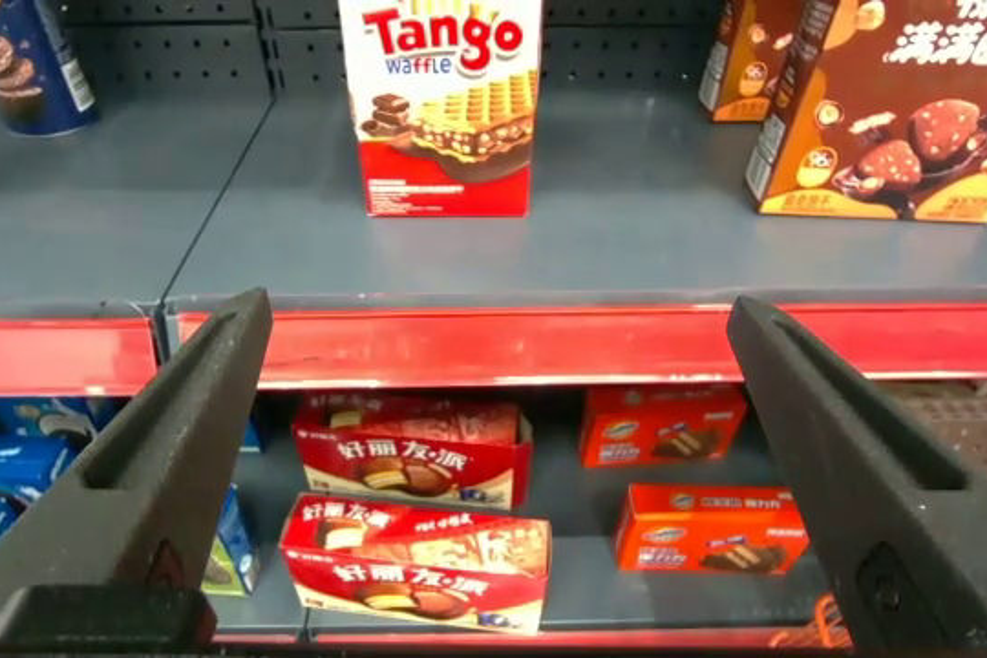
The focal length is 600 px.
1. If the robot picked up the waffle box at column 393, row 560, which horizontal direction would it need to carry it to reach the blue box at column 8, row 466?
Left
2. The wafer box at column 441, row 53 is the target. Which way does the blue box at column 8, row 466 have to move in the image to reach it, right or left?
Right
3. quick one: in the image, would the wafer box at column 441, row 53 go down or up to get to the blue box at column 8, row 466?
Down
4. As seen in the frame, should the waffle box at column 393, row 560 be carried up or down to reach the wafer box at column 441, row 53?
Up
5. If the robot picked up the waffle box at column 393, row 560 and set it down at the wafer box at column 441, row 53, would the object move farther from the camera or closer to the camera?
Closer
